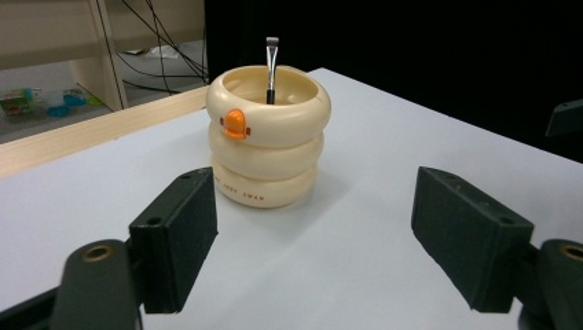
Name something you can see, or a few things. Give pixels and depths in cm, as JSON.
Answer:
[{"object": "orange beak", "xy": [235, 124], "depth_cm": 21.2}, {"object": "cup", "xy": [268, 138], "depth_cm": 21.8}, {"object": "thin brush", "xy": [271, 68], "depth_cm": 26.8}]

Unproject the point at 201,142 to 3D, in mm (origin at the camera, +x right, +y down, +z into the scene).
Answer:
(-103, -26, 342)

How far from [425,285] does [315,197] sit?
11.9cm

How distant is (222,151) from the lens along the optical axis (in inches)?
9.49

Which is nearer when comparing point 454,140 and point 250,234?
point 250,234

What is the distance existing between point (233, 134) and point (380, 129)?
0.861ft

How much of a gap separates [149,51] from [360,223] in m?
2.683

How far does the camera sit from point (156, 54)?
240.9cm

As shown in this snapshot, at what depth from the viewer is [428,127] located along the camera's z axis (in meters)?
0.443

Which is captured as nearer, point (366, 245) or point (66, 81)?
point (366, 245)

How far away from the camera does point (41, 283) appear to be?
0.633ft

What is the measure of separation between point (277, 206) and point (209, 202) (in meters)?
0.176

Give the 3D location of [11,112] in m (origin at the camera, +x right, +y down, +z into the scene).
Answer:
(-1.461, -0.278, 1.547)

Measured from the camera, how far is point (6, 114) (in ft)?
5.085

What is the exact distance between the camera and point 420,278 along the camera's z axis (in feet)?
0.765

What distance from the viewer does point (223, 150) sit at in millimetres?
240

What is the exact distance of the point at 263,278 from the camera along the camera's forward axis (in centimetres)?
21.7

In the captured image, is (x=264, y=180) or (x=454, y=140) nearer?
(x=264, y=180)
